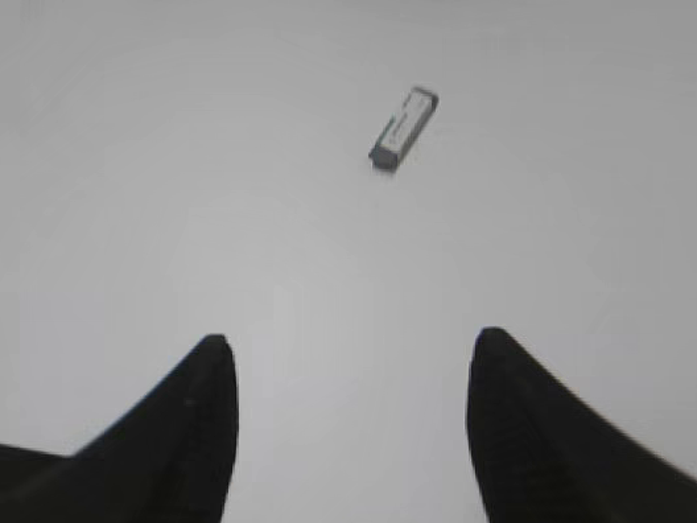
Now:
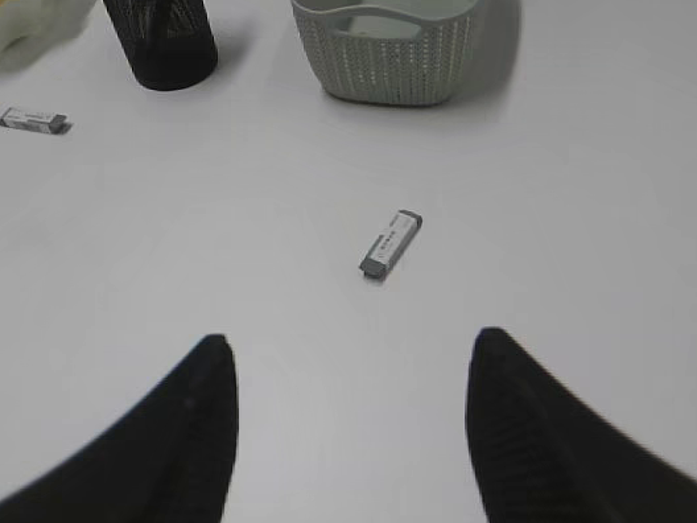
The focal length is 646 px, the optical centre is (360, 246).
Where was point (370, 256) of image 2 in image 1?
[380, 143]
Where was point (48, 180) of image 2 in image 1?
[18, 48]
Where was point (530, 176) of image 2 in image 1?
[563, 46]
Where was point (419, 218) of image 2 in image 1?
[434, 98]
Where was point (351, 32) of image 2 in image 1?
out of view
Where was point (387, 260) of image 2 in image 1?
[399, 149]
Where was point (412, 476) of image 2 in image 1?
[423, 381]
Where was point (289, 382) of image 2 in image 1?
[294, 281]
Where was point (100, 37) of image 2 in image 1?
out of view
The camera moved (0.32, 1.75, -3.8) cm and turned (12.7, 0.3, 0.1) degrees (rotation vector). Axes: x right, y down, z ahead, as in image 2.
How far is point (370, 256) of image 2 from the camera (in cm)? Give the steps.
Match in image 1: (380, 143)
Lens distortion: small
Corrected for the turn = (380, 143) rotated by (-12.7, -0.3, -0.1) degrees = (376, 287)
Disparity in y = 287 − 256 = 31 px
Pixels from centre = 287 − 246 = 41 px
Depth = (focal length × move down − pixels from centre × move ahead) ÷ disparity = (646 × 1.75 − 41 × (-3.8)) ÷ 31 = (1130.5 − (-155.8)) ÷ 31 = 1286.3 ÷ 31 = 41.5 cm
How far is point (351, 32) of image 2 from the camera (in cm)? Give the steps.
Match in image 1: out of view, so can't triangulate
Depth ≈ 47.9 cm
